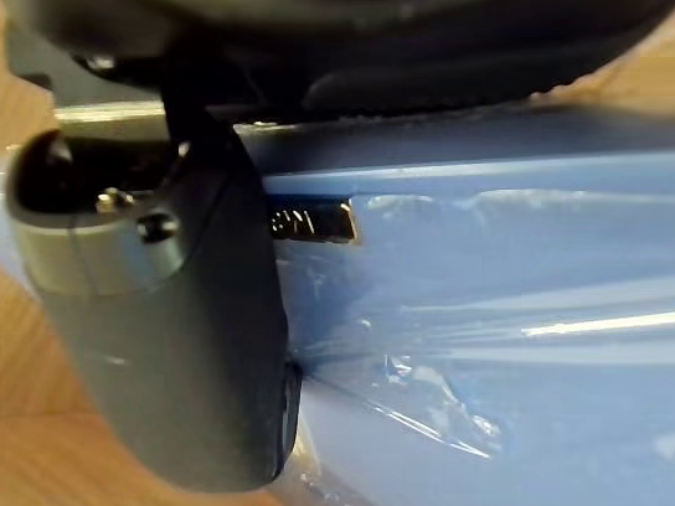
How far is the point at x=519, y=360 from where the picture was taken? [centimeters] Reply in plain English.
Measured from the camera, the point at x=519, y=360 is 7.2 centimeters away.
Out of the point at x=459, y=135 and the point at x=424, y=473, which is closer in? Reply in plain English.
For the point at x=459, y=135 versus the point at x=424, y=473, closer to the camera is the point at x=459, y=135.
Say which is more distant from the camera: the point at x=118, y=257 or the point at x=130, y=437. Reply in plain English.
Looking at the point at x=118, y=257 and the point at x=130, y=437, the one further back is the point at x=130, y=437.
Using depth, how far is the point at x=519, y=360 from the point at x=130, y=437? [centimeters] Reply in plain English.
The straight-line distance between the point at x=519, y=360 and the point at x=130, y=437 is 7.1 centimeters.
Depth to the point at x=565, y=340, please. [centimeters] Reply in plain English.
The estimated depth of the point at x=565, y=340 from the camera is 6.7 centimeters.
Is the point at x=47, y=138 out past 3.5 centimeters from the camera?
Yes.
